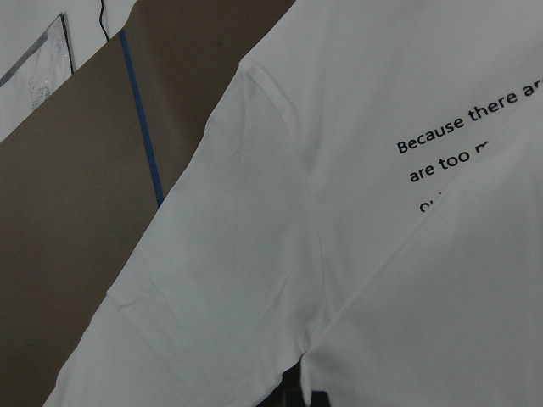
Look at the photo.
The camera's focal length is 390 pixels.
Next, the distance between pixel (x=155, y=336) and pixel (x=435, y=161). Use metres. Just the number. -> 0.297
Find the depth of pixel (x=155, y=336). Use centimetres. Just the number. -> 38.1
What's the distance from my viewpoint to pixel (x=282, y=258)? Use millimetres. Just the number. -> 321
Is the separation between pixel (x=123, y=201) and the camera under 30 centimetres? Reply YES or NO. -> NO
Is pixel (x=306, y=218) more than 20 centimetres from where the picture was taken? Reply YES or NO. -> YES
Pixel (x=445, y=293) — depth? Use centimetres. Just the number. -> 22.3
